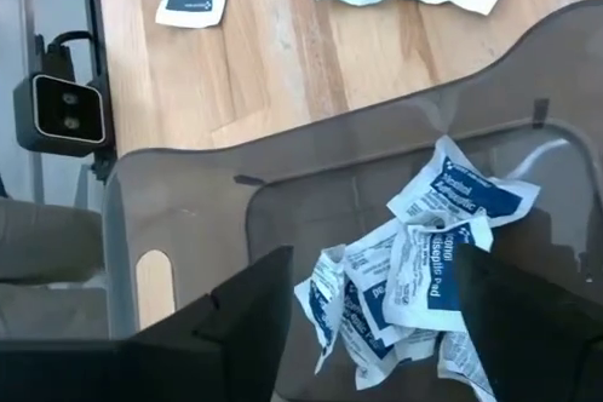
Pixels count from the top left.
From the fingertips, the distance to the small white packet at (191, 6) comes to 22.7 cm.
